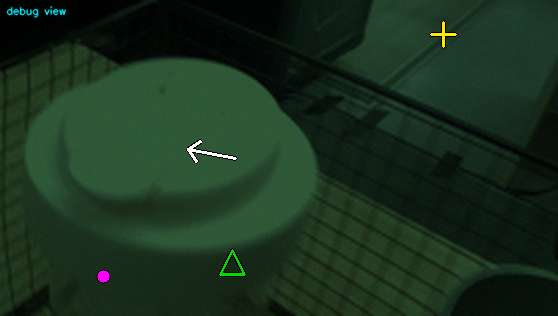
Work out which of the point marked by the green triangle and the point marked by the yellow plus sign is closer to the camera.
Between the point marked by the yellow plus sign and the point marked by the green triangle, the nearer to the camera turns out to be the point marked by the green triangle.

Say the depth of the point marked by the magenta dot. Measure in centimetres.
The camera is separated from the point marked by the magenta dot by 14.6 centimeters.

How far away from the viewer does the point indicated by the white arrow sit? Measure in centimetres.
As far as I can tell, the point indicated by the white arrow is 15.3 centimeters from the camera.

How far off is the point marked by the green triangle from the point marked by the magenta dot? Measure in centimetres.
The segment joining the point marked by the magenta dot and the point marked by the green triangle has a length of 3.2 centimeters.

